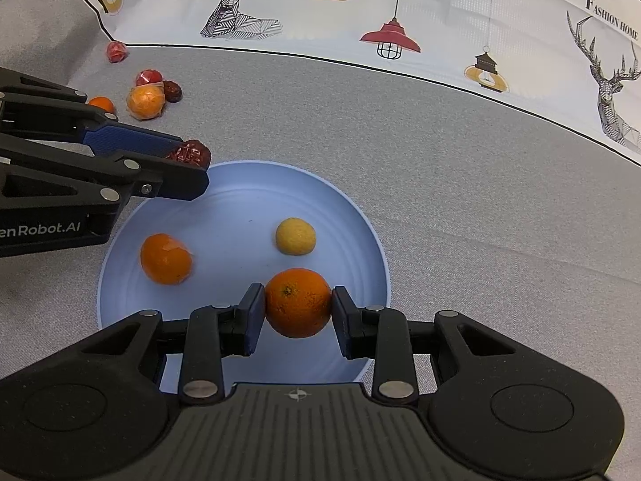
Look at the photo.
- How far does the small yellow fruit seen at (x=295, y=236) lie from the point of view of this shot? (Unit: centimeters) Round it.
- Approximately 23 cm
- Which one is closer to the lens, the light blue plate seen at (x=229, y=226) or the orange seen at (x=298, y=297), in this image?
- The orange
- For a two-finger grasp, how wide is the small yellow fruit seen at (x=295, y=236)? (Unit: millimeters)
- Approximately 28 mm
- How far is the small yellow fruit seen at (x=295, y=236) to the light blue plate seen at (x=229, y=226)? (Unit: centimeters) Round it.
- Approximately 6 cm
